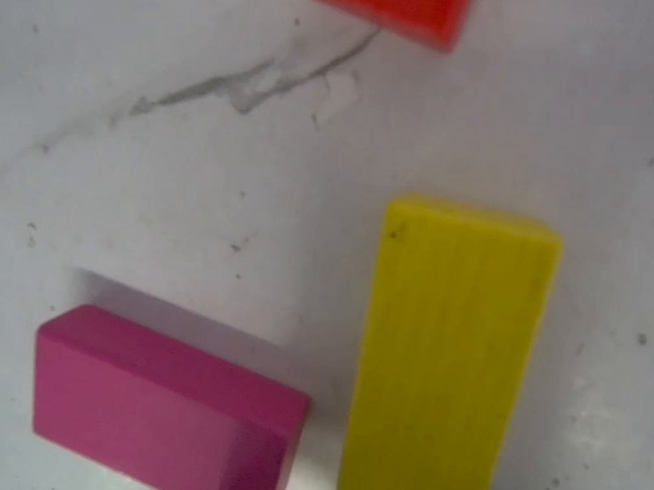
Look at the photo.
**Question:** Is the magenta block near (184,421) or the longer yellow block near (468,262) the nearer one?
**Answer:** The longer yellow block.

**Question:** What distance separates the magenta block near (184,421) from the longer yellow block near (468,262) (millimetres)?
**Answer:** 66 mm.

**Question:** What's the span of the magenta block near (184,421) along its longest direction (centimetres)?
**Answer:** 6.1 cm.

